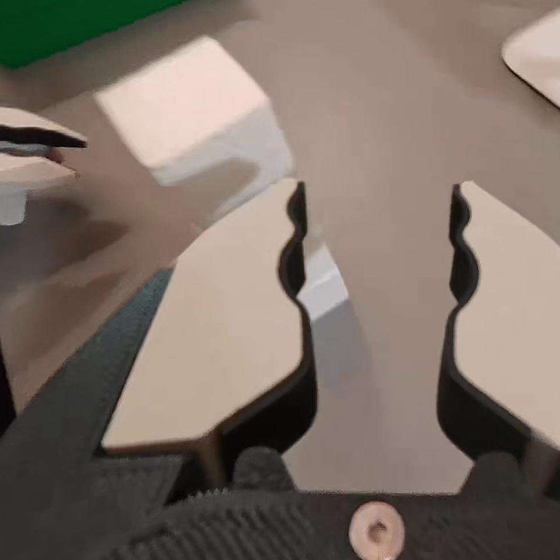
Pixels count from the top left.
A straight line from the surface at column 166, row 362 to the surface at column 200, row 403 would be 1.1 cm long.
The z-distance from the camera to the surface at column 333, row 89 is 41.7 cm.
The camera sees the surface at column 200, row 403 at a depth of 7.5 cm.
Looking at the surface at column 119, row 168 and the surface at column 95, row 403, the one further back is the surface at column 119, row 168.
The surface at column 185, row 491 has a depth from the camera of 6.9 cm.
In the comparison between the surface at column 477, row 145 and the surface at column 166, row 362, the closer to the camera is the surface at column 166, row 362.
